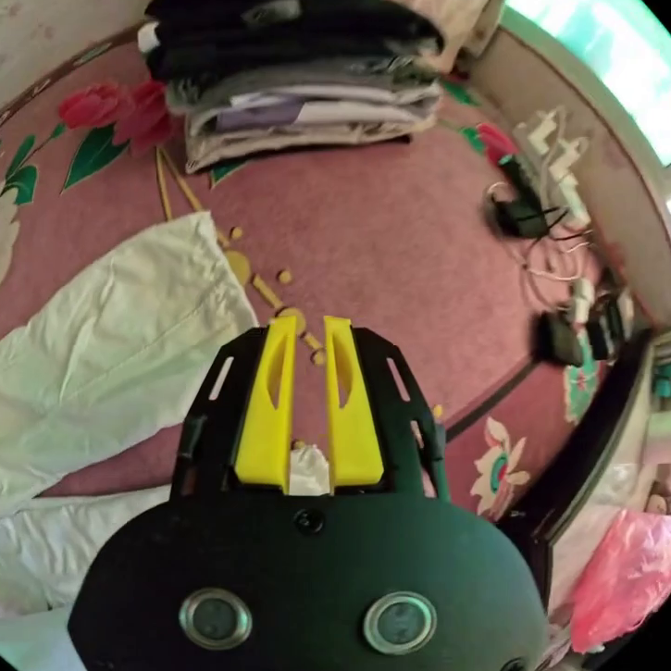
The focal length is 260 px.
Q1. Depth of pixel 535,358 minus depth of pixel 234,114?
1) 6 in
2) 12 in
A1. 1) 6 in

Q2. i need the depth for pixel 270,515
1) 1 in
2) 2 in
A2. 2) 2 in

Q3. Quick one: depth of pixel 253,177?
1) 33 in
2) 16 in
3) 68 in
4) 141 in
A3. 2) 16 in

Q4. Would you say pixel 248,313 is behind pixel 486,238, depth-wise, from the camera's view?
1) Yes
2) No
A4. 2) No

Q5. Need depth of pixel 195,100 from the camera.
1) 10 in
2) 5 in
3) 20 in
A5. 1) 10 in

